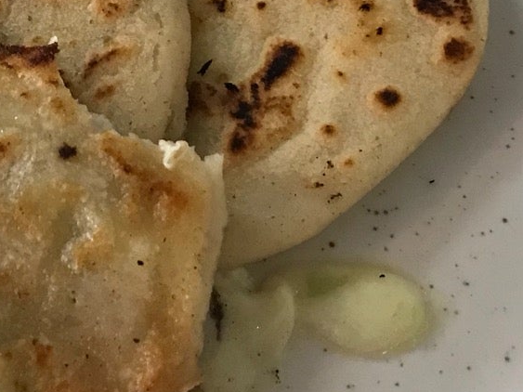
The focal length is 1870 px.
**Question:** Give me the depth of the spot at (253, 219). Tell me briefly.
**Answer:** Close to 31.8cm.

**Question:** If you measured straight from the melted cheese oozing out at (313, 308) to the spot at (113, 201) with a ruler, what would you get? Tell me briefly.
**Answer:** About 4.3cm, straight-line.

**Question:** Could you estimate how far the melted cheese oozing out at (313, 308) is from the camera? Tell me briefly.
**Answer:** Maybe 32.0cm.

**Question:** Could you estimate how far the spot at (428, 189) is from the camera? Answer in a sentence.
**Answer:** That's 33.3cm.

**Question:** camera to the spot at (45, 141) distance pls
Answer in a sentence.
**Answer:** That's 31.0cm.

